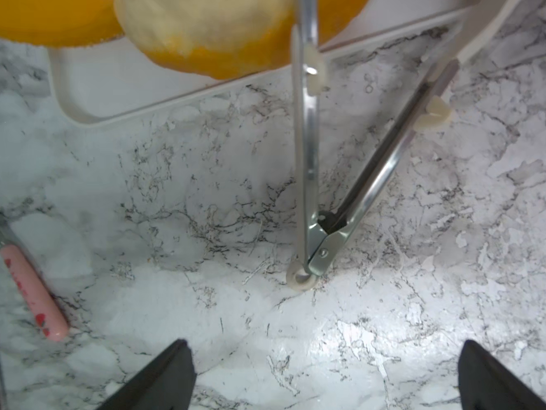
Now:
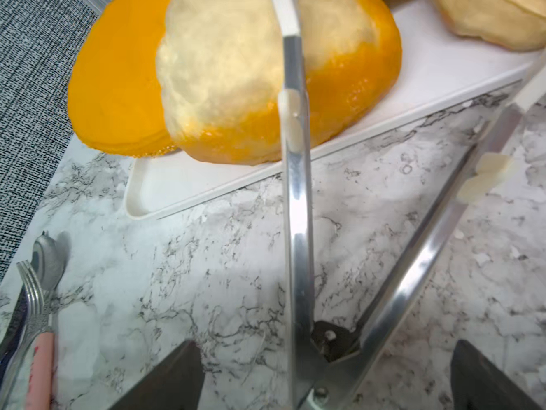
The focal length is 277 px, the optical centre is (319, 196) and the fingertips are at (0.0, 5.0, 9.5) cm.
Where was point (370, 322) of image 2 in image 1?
[353, 206]
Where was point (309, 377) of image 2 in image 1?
[315, 242]
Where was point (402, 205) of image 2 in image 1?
[365, 120]
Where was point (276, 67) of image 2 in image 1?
out of view
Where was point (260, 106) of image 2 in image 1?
[259, 35]
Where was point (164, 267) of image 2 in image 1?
[138, 174]
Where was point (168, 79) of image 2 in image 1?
out of view
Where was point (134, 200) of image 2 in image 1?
[69, 102]
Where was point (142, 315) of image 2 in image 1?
[129, 218]
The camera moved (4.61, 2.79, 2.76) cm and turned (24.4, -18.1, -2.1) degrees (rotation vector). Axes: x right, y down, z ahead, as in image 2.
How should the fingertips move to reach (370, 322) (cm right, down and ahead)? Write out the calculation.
Same point in image 1: (353, 206)
Lens distortion: small
Corrected for the turn = (353, 206) rotated by (-24.4, 18.1, 2.1) degrees = (458, 347)
Disparity in x = 458 - 370 = 88 px
Pixels from centre = 458 - 319 = 139 px
Depth = (focal length * move right - pixels from centre * move ahead) / disparity = (277 * 4.61 - 139 * 2.76) / 88 = (1276.97 - 383.64) / 88 = 893.33 / 88 = 10.2 cm
Right of the camera: about 1.9 cm
Down from the camera: about 4.3 cm
Offset = (right, down, depth) - fingertips = (1.9, 4.3, 10.2) - (0.0, 5.0, 9.5) = (1.9, -0.7, 0.7) cm
If I closed now, would that point be between the fingertips? maybe
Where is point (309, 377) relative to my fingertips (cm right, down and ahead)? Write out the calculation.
Same point in image 1: (315, 242)
Lens distortion: small
Corrected for the turn = (315, 242) rotated by (-24.4, 18.1, 2.1) degrees = (410, 391)
Disparity in x = 410 - 309 = 101 px
Pixels from centre = 410 - 319 = 91 px
Depth = (focal length * move right - pixels from centre * move ahead) / disparity = (277 * 4.61 - 91 * 2.76) / 101 = (1276.97 - 251.16) / 101 = 1025.81 / 101 = 10.2 cm
Right of the camera: about -0.4 cm
Down from the camera: about 6.3 cm
Offset = (right, down, depth) - fingertips = (-0.4, 6.3, 10.2) - (0.0, 5.0, 9.5) = (-0.4, 1.3, 0.7) cm
If I closed now, would that point be between the fingertips? maybe
